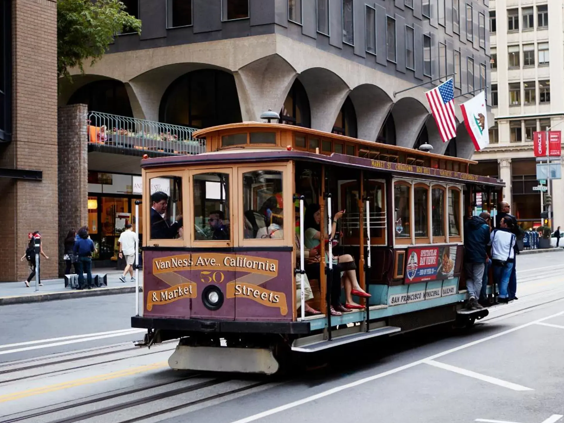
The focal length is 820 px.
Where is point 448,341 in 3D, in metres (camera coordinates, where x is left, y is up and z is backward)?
(-2.55, -2.00, -12.67)

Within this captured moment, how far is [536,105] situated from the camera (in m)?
75.1

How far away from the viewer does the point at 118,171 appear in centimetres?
3265

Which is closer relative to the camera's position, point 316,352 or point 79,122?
point 316,352

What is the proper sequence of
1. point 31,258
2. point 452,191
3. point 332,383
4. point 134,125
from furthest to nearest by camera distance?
point 134,125 > point 31,258 > point 452,191 > point 332,383

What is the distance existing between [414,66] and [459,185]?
3235cm

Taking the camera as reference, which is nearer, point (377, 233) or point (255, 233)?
point (255, 233)

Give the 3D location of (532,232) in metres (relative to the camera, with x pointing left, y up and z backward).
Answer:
(-17.53, -1.43, -57.52)

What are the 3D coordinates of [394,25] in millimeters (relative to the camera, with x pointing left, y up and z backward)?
(-5816, 9610, -42263)

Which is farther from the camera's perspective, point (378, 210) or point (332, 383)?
point (378, 210)

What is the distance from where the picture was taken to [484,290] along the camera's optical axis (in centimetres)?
1393

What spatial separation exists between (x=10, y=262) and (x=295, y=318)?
58.8 feet

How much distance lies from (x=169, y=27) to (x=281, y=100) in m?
5.75

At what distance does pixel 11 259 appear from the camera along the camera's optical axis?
24821 mm

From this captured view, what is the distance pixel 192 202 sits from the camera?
9.67 m

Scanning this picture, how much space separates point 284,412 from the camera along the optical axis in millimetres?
7696

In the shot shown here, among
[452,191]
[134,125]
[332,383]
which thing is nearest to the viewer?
[332,383]

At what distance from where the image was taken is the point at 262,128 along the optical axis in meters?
9.78

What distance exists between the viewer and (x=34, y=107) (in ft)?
83.0

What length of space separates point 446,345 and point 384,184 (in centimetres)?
281

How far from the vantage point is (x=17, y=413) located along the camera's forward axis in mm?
7788

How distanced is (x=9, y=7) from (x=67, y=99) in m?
14.2

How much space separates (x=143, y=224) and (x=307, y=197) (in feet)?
6.68
